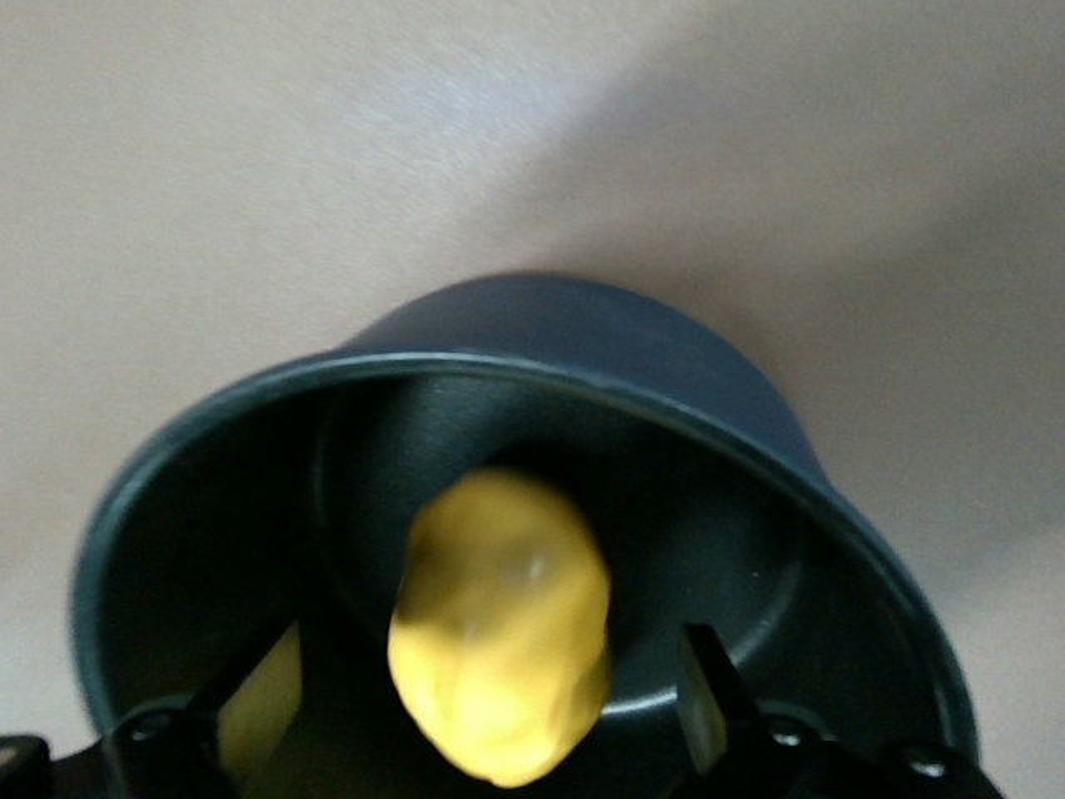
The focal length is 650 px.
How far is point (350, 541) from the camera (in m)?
0.206
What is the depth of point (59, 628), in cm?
26.0
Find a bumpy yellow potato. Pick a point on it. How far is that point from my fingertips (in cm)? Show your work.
Where the fingertips would meet: at (494, 636), depth ≈ 16.4 cm
Bumpy yellow potato: at (500, 645), depth ≈ 14.9 cm
Ahead = object depth − fingertip depth = 14.9 − 16.4 = -1.5 cm
Right of the fingertips ≈ 0.2 cm
Down from the fingertips ≈ -0.4 cm
Total distance = √(ahead² + right² + down²) = √((-1.5)² + 0.2² + (-0.4)²) = 1.6 cm
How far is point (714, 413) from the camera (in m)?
0.101
